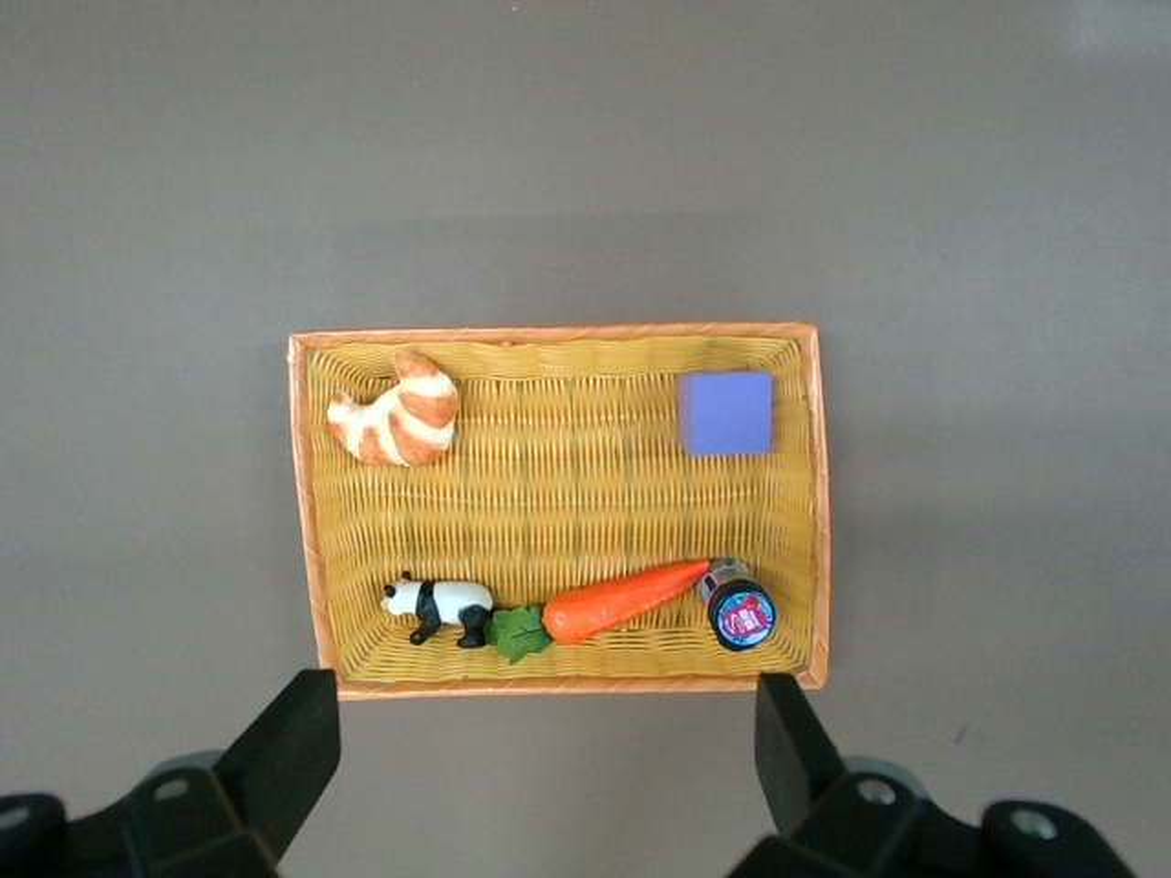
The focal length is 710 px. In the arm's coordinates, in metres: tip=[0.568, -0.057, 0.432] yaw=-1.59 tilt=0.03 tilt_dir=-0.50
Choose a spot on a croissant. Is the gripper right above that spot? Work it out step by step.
Croissant: pixel (405, 428)
Going straight down, the gripper lands at: (573, 489)
Gap right in the picture ≈ -0.126 m
Gap up in the picture ≈ 0.055 m
Picture right, in the arm's axes = (cos(yaw), sin(yaw)) = (cos(-1.59), sin(-1.59)) = (-0.019, -1.000)
Picture up, in the arm's axes = (-sin(yaw), cos(yaw)) = (1.000, -0.019)
Move = gap right × picture right + gap up × picture up = -0.126 × (-0.019, -1.000) + 0.055 × (1.000, -0.019) = (0.057, 0.125) m
New position = tip + move = (0.568, -0.057) + (0.057, 0.125) = (0.625, 0.068) m
Distance to move = √(0.057² + 0.125²) = 0.137 m
Lined up (within 0.02 m)? 0.137 ≥ 0.02, so no
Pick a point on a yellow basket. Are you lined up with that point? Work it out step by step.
Yellow basket: pixel (568, 485)
Going straight down, the gripper lands at: (573, 489)
Gap right in the picture ≈ -0.005 m
Gap up in the picture ≈ 0.003 m
Picture right, in the arm's axes = (cos(yaw), sin(yaw)) = (cos(-1.59), sin(-1.59)) = (-0.019, -1.000)
Picture up, in the arm's axes = (-sin(yaw), cos(yaw)) = (1.000, -0.019)
Move = gap right × picture right + gap up × picture up = -0.005 × (-0.019, -1.000) + 0.003 × (1.000, -0.019) = (0.003, 0.005) m
New position = tip + move = (0.568, -0.057) + (0.003, 0.005) = (0.571, -0.052) m
Distance to move = √(0.003² + 0.005²) = 0.006 m
Lined up (within 0.02 m)? 0.006 < 0.02, so yes
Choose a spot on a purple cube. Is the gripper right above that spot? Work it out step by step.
Purple cube: pixel (725, 406)
Going straight down, the gripper lands at: (573, 489)
Gap right in the picture ≈ 0.115 m
Gap up in the picture ≈ 0.066 m
Picture right, in the arm's axes = (cos(yaw), sin(yaw)) = (cos(-1.59), sin(-1.59)) = (-0.019, -1.000)
Picture up, in the arm's axes = (-sin(yaw), cos(yaw)) = (1.000, -0.019)
Move = gap right × picture right + gap up × picture up = 0.115 × (-0.019, -1.000) + 0.066 × (1.000, -0.019) = (0.064, -0.116) m
New position = tip + move = (0.568, -0.057) + (0.064, -0.116) = (0.632, -0.173) m
Distance to move = √(0.064² + (-0.116)²) = 0.132 m
Lined up (within 0.02 m)? 0.132 ≥ 0.02, so no
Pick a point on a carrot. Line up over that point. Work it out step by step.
Carrot: pixel (579, 613)
Going straight down, the gripper lands at: (573, 489)
Gap right in the picture ≈ 0.002 m
Gap up in the picture ≈ -0.098 m
Picture right, in the arm's axes = (cos(yaw), sin(yaw)) = (cos(-1.59), sin(-1.59)) = (-0.019, -1.000)
Picture up, in the arm's axes = (-sin(yaw), cos(yaw)) = (1.000, -0.019)
Move = gap right × picture right + gap up × picture up = 0.002 × (-0.019, -1.000) + (-0.098) × (1.000, -0.019) = (-0.098, 0.000) m
New position = tip + move = (0.568, -0.057) + (-0.098, 0.000) = (0.470, -0.057) m
Distance to move = √((-0.098)² + 0.000²) = 0.098 m
Lined up before the move (within 0.02 m)? 0.098 ≥ 0.02, so no
